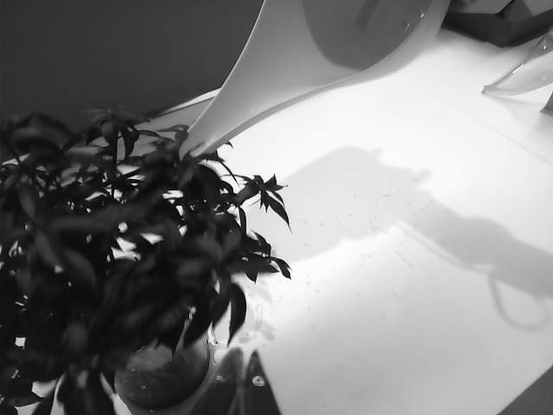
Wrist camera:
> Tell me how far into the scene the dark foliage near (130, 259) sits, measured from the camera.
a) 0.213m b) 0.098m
a
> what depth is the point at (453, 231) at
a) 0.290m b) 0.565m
b
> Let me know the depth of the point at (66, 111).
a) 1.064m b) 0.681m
b
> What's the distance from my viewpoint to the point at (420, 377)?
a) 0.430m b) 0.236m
a
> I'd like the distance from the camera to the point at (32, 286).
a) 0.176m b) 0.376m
a
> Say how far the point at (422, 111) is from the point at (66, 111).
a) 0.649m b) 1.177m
a
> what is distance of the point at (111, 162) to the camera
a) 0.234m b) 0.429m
a
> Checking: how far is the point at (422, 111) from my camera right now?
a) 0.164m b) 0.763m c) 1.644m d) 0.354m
b
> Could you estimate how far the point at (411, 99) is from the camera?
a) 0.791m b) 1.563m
a
